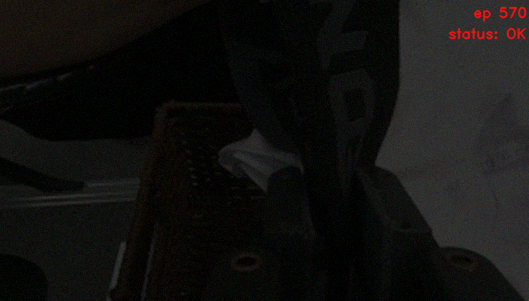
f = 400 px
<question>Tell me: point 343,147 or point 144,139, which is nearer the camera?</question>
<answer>point 343,147</answer>
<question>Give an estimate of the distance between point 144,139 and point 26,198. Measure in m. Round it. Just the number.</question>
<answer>0.40</answer>
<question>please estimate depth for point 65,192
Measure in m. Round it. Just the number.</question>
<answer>1.31</answer>
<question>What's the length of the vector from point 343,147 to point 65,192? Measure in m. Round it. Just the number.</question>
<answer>1.39</answer>
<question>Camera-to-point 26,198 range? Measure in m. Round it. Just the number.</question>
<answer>1.30</answer>
